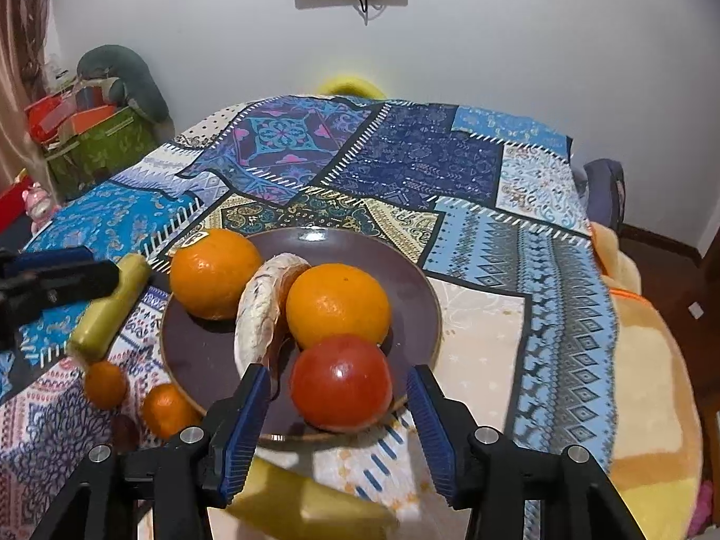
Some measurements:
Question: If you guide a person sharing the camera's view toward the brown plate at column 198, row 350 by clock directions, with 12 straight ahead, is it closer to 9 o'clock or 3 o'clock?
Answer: 9 o'clock.

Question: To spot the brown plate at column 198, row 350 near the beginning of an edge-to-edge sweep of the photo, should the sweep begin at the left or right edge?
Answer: Left.

